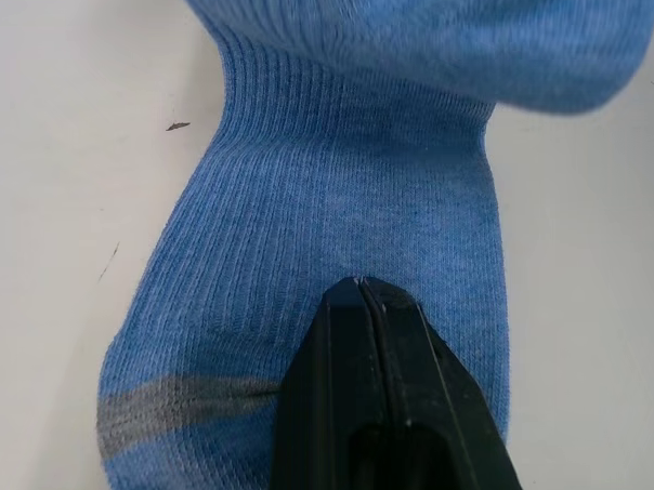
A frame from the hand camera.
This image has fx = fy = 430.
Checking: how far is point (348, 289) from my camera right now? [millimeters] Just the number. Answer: 82
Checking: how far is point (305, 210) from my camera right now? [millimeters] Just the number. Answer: 106
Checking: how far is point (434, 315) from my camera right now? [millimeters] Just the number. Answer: 96
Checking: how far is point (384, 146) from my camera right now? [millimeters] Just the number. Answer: 114
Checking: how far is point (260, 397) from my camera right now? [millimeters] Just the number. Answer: 82
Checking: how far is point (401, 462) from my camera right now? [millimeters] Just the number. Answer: 56
